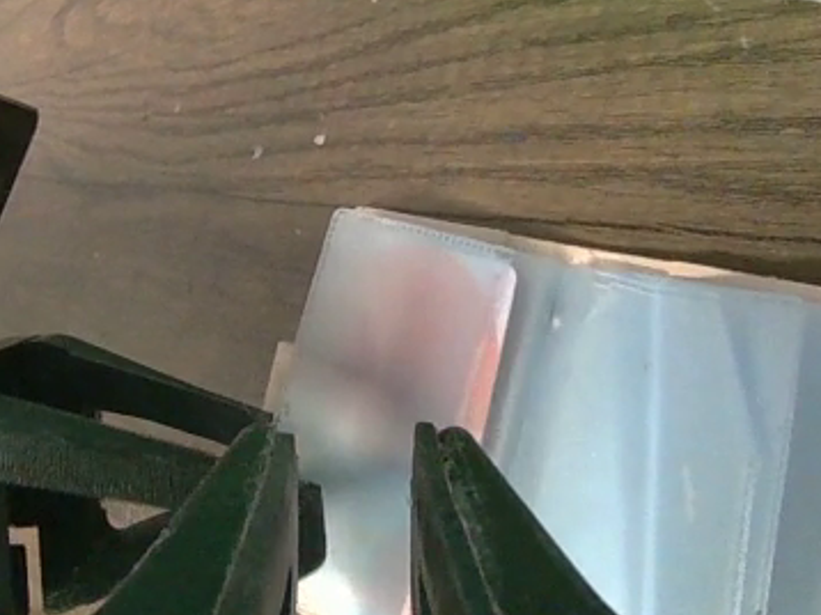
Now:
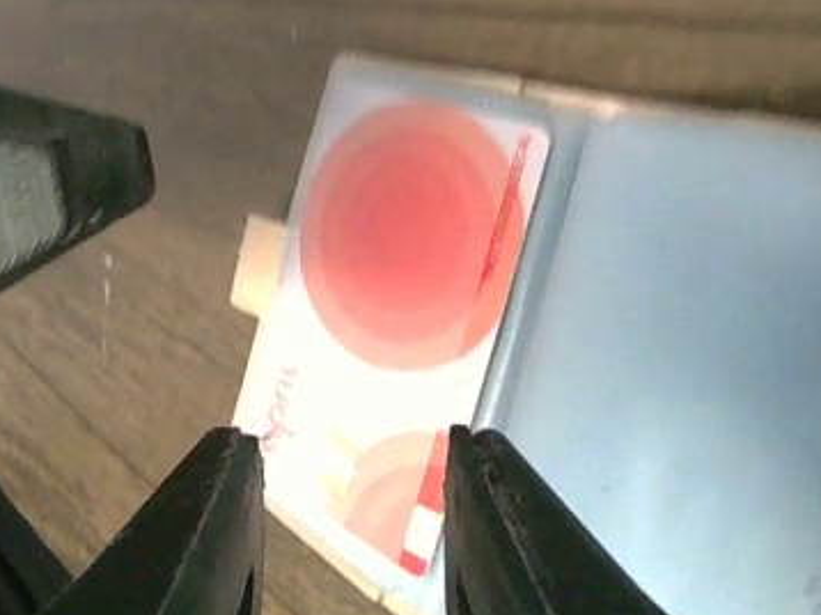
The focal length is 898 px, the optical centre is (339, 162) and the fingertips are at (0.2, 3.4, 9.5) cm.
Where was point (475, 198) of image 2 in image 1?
[457, 331]
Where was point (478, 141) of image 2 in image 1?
[458, 277]
